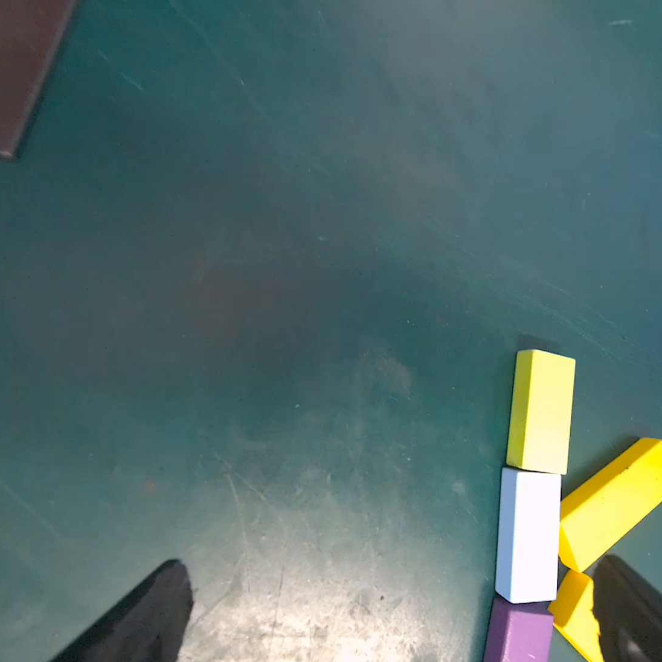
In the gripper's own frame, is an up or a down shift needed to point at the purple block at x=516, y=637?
Down.

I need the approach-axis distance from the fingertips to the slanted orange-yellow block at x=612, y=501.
10 cm.

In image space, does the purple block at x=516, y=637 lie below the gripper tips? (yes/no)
Yes.

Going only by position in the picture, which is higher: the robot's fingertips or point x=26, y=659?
The robot's fingertips.

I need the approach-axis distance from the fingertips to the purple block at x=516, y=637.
5 cm.

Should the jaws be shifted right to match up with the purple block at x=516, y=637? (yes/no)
Yes.

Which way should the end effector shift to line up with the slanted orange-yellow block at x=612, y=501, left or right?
Right.

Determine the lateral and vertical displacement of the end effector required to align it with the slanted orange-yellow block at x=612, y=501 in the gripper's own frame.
12 cm right, 10 cm down.

